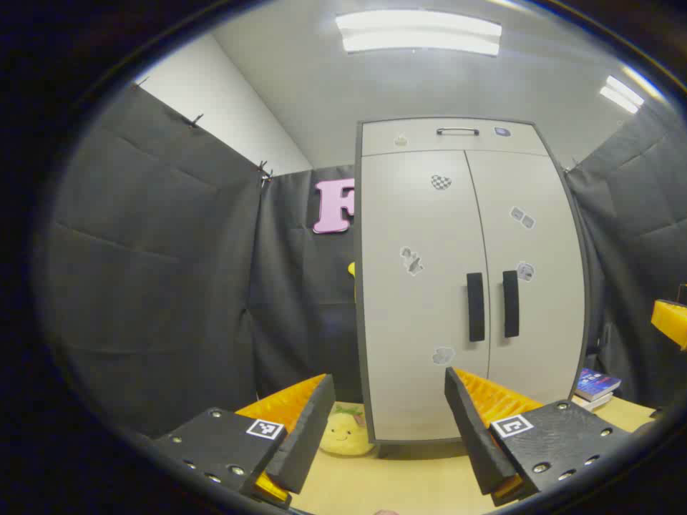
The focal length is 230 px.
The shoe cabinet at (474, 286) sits 15.3 inches from the camera.
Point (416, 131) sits 20.9 inches from the camera.
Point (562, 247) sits 13.8 inches from the camera.
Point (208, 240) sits 34.0 inches from the camera.
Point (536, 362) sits 12.8 inches from the camera.
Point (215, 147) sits 34.5 inches from the camera.
